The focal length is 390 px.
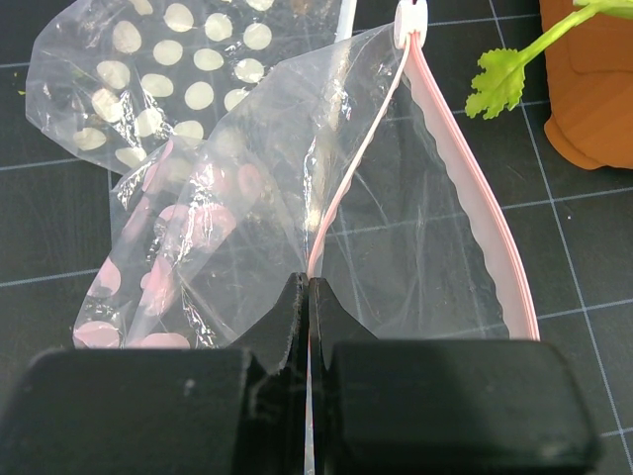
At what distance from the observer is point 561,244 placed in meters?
0.377

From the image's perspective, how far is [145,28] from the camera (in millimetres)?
383

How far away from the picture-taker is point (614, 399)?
0.348m

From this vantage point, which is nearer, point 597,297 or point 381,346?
point 381,346

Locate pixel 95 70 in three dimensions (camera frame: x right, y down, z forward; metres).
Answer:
(-0.213, -0.162, 0.368)

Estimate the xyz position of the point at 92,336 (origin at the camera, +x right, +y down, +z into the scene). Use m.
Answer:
(-0.187, 0.081, 0.321)

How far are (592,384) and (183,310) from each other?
369 mm

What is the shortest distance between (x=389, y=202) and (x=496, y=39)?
23.3cm

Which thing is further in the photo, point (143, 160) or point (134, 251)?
point (143, 160)

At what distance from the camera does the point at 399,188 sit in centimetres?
37.0

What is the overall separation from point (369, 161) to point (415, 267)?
0.109 metres

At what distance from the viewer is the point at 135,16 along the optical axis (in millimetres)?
382

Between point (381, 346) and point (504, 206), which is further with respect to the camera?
point (504, 206)

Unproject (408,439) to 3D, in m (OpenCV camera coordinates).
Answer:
(0.007, 0.015, 0.030)

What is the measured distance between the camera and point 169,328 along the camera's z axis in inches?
12.28

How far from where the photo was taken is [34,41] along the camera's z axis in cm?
38.3

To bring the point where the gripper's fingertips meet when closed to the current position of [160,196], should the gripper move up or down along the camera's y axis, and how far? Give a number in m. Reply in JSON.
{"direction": "up", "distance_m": 0.056}

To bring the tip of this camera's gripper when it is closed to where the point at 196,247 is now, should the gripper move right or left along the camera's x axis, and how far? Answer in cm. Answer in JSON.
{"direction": "left", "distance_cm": 9.5}

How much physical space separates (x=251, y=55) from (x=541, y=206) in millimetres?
327

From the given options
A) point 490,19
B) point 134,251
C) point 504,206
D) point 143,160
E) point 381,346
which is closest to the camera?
point 381,346

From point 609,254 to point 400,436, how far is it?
17.63 inches

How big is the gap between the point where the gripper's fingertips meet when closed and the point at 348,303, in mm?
201

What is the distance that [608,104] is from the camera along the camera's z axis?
31.6cm

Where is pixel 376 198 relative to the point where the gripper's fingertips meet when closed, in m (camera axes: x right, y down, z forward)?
(0.059, -0.057, 0.216)

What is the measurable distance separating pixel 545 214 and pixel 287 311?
0.364 meters

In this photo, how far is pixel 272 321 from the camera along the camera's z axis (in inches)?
3.95

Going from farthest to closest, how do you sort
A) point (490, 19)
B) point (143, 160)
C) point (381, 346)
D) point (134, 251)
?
point (490, 19) > point (143, 160) > point (134, 251) > point (381, 346)
